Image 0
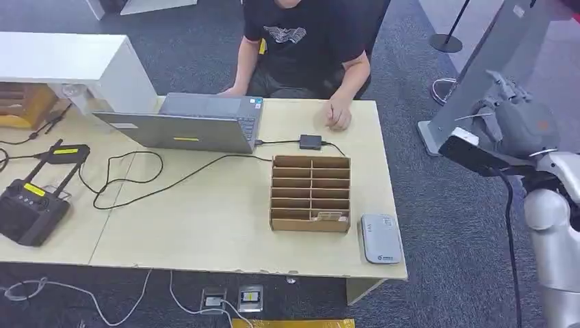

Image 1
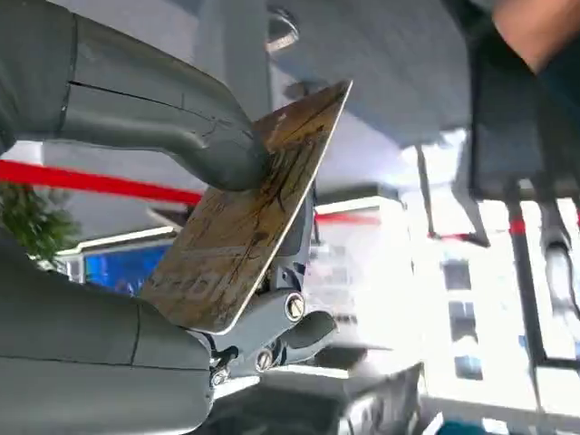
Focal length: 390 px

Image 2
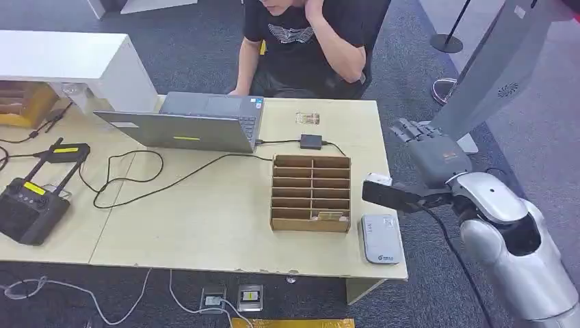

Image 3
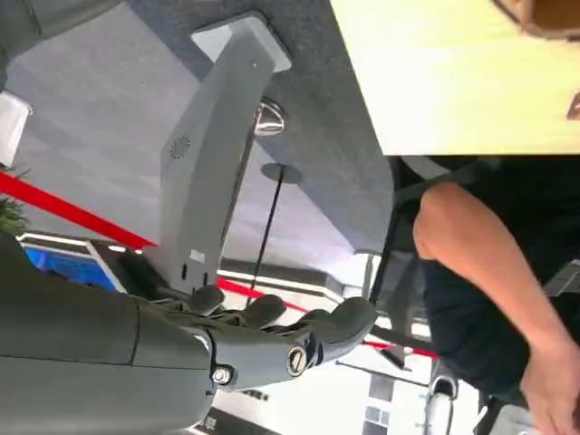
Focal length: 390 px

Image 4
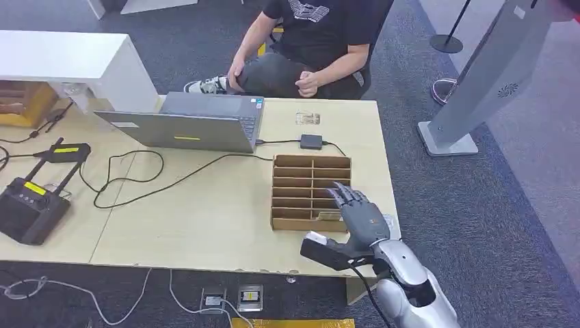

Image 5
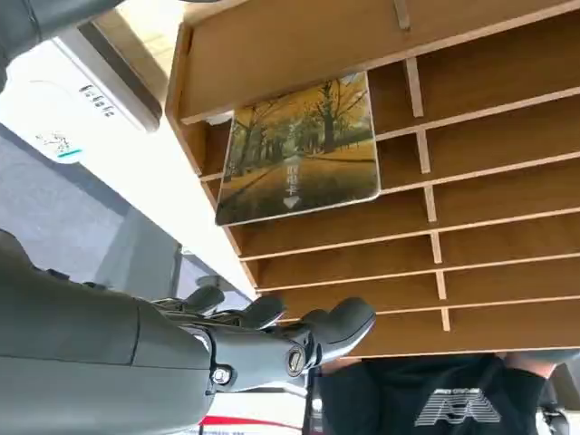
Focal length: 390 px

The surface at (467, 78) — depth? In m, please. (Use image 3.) 0.42 metres
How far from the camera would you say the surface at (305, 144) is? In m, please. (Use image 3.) 2.30 metres
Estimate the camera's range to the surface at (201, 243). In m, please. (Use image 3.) 1.28 metres
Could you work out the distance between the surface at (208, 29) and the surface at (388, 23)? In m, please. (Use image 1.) 1.08 metres
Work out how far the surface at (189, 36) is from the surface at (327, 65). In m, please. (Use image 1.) 0.81 metres
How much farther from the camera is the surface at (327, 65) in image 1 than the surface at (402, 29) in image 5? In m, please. 2.11 metres
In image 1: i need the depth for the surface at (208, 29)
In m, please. 1.24 metres
